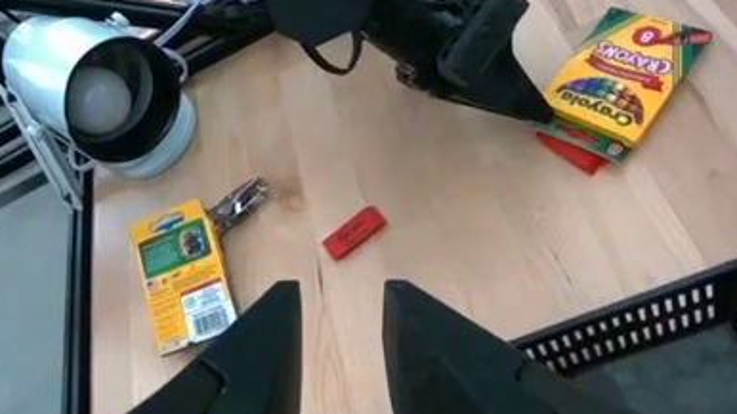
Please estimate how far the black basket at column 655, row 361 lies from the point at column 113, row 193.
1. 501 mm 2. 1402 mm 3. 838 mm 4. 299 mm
1
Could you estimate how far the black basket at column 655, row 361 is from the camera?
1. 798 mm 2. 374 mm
2
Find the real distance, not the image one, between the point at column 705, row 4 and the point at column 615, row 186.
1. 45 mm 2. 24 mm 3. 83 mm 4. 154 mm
4
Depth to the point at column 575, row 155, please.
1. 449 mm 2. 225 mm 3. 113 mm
1
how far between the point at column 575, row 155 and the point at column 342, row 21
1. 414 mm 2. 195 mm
2
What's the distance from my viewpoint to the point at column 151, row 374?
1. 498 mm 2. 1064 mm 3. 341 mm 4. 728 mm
1
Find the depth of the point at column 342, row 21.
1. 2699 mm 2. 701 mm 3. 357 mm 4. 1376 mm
3
